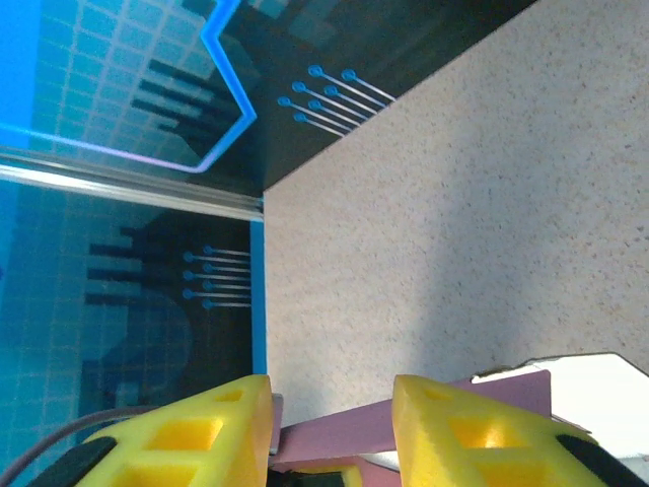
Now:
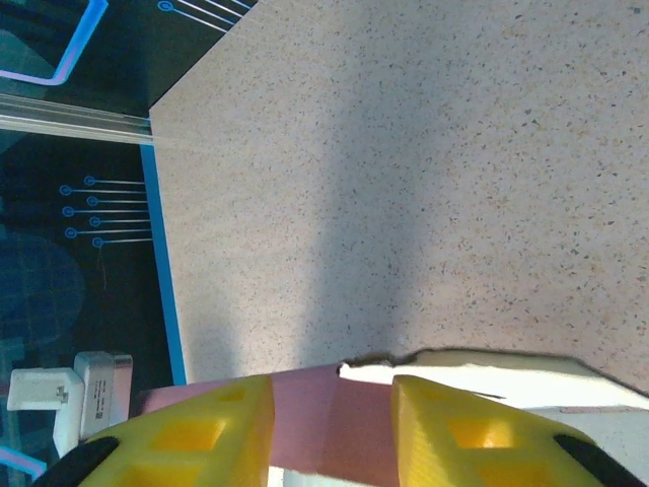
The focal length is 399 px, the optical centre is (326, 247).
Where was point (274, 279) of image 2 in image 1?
[371, 357]
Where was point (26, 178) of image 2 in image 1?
[161, 244]
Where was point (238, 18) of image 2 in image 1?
[356, 126]
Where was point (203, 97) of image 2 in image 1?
[316, 187]
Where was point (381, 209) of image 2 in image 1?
[487, 303]
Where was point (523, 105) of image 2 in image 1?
[635, 222]
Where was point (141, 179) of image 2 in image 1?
[248, 250]
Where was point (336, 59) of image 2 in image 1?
[447, 167]
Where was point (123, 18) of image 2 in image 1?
[264, 126]
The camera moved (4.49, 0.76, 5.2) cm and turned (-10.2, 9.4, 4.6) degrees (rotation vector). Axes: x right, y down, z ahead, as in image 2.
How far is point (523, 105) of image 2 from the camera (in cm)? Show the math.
In image 1: (635, 222)
Lens distortion: small
Without the rotation = (635, 222) rotated by (10.2, -9.4, -4.6) degrees = (543, 135)
Parallax in y = 135 - 105 = 30 px
Pixels from centre = 135 - 247 = -112 px
Depth = (focal length · move down - pixels from centre · move ahead) / parallax = (399 · 0.76 - (-112) · 5.2) / 30 = (303.24 - (-582.4)) / 30 = 885.64 / 30 = 29.5 cm
